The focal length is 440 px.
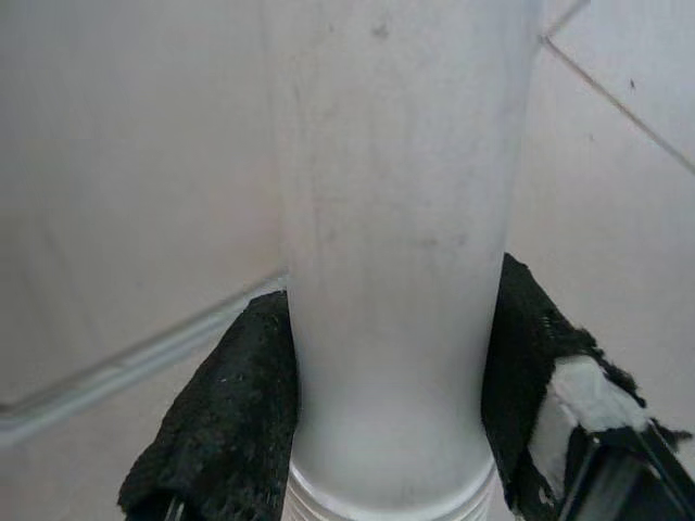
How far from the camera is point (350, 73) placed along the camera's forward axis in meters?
0.056

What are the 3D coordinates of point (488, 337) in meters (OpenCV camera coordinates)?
(0.023, 0.013, 0.073)

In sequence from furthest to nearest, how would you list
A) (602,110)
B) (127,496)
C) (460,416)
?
(602,110)
(460,416)
(127,496)

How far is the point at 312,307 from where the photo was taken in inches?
2.69

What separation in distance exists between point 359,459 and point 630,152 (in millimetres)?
269

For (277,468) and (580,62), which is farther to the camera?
(580,62)

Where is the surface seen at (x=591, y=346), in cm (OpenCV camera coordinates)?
(3.3, 1.2, 6.1)

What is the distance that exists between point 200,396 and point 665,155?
29.5cm

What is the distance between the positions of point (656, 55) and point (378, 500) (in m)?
0.298

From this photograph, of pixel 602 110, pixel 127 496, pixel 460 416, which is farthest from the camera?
pixel 602 110

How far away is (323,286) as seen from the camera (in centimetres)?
6.5

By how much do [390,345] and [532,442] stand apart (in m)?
0.024

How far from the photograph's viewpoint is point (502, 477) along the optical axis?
0.070 meters

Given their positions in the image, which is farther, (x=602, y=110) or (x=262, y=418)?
(x=602, y=110)

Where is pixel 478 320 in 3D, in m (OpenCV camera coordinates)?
(0.020, 0.009, 0.069)

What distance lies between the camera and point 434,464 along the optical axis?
78 mm

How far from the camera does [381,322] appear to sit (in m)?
0.065

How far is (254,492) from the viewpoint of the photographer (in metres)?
0.060

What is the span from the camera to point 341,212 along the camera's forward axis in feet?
0.197

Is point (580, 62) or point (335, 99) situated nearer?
point (335, 99)

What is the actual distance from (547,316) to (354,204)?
0.034m

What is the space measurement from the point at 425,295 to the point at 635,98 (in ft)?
0.901

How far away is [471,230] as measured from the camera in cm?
6.1
